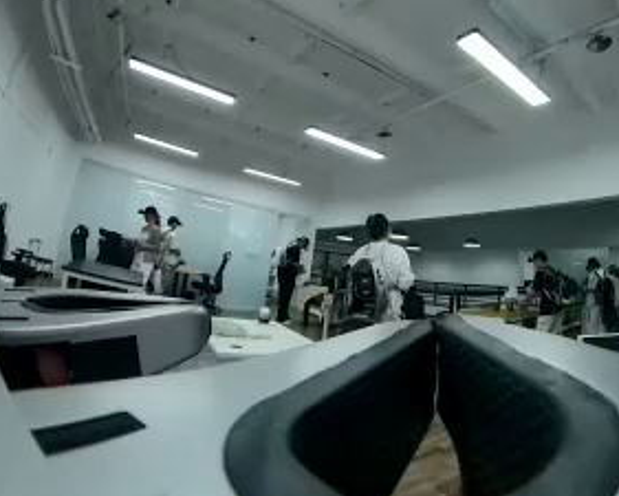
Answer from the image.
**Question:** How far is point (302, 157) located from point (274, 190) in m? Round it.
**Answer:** 0.9 m

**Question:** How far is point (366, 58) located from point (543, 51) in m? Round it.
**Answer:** 1.9 m

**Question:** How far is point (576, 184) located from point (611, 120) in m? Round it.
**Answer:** 0.9 m

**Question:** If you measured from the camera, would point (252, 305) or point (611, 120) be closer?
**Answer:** point (611, 120)

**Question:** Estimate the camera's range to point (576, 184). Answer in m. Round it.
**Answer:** 2.9 m

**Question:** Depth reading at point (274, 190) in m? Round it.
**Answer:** 7.0 m

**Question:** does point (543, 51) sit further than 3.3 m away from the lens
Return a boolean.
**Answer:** false

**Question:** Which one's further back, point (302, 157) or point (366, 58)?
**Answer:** point (302, 157)

